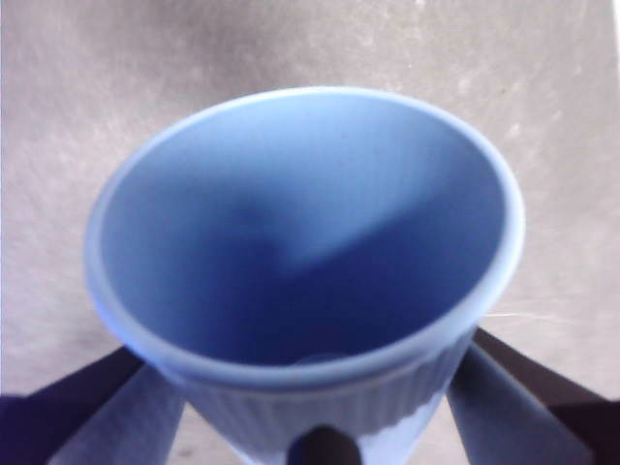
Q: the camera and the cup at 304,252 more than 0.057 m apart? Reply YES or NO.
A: YES.
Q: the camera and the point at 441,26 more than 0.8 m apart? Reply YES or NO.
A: NO.
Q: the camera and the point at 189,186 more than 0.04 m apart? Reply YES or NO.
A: YES.
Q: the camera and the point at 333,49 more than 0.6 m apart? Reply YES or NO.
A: NO.
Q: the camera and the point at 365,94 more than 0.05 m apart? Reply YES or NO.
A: YES.
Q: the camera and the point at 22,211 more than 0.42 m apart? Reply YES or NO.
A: NO.
